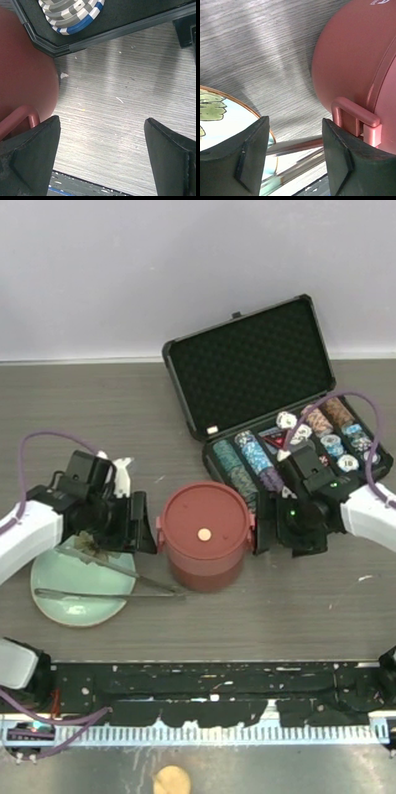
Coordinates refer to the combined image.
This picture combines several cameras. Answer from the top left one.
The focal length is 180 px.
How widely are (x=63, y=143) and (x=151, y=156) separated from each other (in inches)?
6.40

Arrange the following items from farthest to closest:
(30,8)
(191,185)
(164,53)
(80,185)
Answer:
(80,185), (164,53), (30,8), (191,185)

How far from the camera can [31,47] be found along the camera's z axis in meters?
0.15

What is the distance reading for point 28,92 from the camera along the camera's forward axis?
13.9cm

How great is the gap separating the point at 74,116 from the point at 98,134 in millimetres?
38

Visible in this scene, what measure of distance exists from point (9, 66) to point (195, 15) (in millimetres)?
119

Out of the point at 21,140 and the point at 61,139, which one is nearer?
the point at 21,140

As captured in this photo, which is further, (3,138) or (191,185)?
(3,138)

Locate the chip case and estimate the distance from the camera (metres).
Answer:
(130,28), 0.094 metres

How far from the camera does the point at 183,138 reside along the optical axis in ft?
0.30

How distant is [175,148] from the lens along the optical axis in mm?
83

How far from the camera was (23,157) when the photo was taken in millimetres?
84

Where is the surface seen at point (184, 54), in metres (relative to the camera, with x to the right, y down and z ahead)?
(0.071, -0.035, 0.141)

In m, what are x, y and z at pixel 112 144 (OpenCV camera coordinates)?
(0.019, 0.060, 0.227)

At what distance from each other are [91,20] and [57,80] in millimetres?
100

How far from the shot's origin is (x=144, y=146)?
8.28 inches

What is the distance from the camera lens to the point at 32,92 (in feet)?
0.47

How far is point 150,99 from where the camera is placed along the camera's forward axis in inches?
6.83
